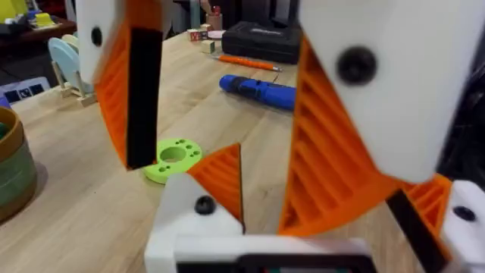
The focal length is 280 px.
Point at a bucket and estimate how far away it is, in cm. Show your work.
Location: (11, 167)
Endpoints: (18, 116), (18, 211)
Apparent size = 211 − 116 = 95 px
Real size ≈ 11.5 cm
Depth = focal length × real size / apparent size = 280 × 11.5 / 95 = 33.9 cm
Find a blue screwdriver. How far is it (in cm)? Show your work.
Location: (258, 90)
Endpoints: (255, 100), (259, 81)
Apparent size = √((259 − 255)² + (100 − 81)²) = 19 px
Real size ≈ 4.1 cm
Depth = focal length × real size / apparent size = 280 × 4.1 / 19 = 60.4 cm
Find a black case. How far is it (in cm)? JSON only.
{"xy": [265, 39], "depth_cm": 76.6}
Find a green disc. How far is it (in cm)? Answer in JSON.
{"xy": [173, 158], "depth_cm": 42.8}
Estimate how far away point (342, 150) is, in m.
0.104
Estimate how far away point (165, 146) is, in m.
0.422
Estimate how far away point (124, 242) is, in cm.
31.1
